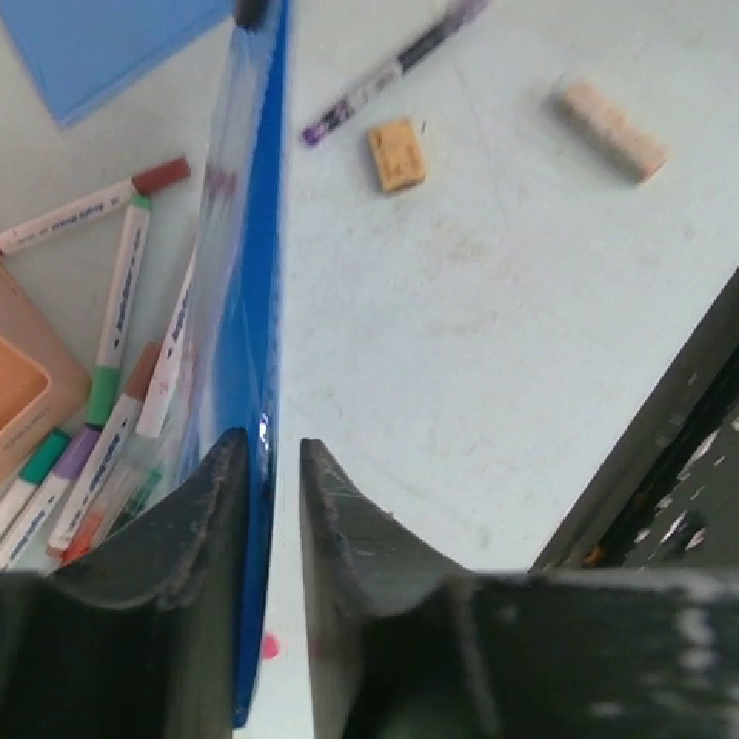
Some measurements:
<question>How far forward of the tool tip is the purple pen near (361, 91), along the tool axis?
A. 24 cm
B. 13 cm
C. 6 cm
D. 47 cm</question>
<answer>A. 24 cm</answer>
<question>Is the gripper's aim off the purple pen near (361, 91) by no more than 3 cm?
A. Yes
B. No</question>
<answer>B. No</answer>
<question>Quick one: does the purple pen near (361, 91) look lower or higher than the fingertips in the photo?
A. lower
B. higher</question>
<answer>B. higher</answer>
